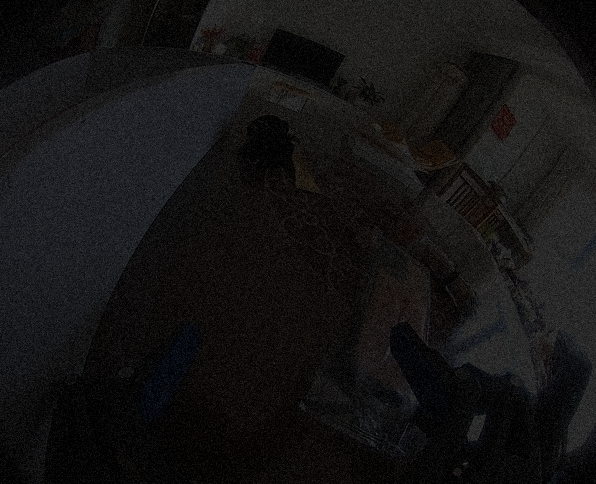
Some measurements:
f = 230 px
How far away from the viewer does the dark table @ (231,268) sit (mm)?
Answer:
150 millimetres.
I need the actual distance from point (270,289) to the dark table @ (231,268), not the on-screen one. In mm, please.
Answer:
30 millimetres.
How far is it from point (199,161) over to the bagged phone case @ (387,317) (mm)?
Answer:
228 millimetres.
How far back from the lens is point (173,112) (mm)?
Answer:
97 millimetres.
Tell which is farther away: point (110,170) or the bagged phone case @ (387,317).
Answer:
The bagged phone case @ (387,317).
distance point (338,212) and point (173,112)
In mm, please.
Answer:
197 millimetres.
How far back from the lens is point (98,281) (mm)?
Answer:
83 millimetres.
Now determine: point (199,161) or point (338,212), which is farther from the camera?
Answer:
Point (338,212).
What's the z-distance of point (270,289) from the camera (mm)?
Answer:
153 millimetres.
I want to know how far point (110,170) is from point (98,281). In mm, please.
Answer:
55 millimetres.
